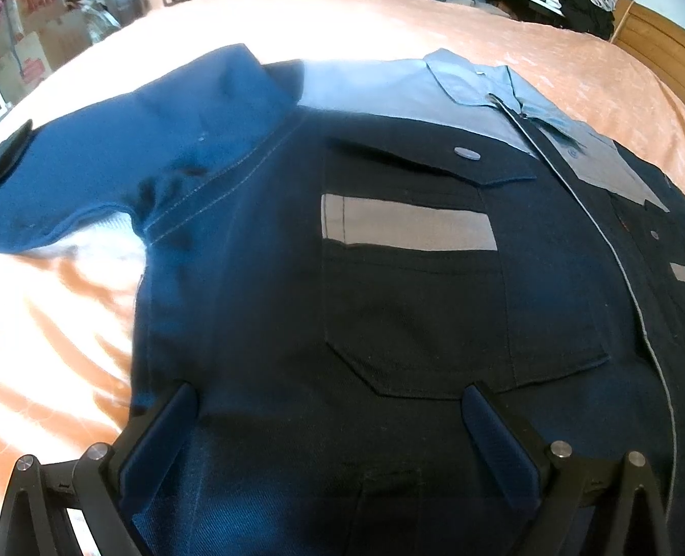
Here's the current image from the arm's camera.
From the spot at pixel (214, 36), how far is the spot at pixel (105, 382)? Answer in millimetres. Around 412 mm, point to point.
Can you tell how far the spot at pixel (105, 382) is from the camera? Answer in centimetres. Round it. That's 9 cm.
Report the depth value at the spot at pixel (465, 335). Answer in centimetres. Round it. Roughly 11 cm.
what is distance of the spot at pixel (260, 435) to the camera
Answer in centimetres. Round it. It's about 9 cm away.
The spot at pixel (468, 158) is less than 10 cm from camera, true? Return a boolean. false
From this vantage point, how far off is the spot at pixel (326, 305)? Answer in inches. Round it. I'd estimate 4 in.
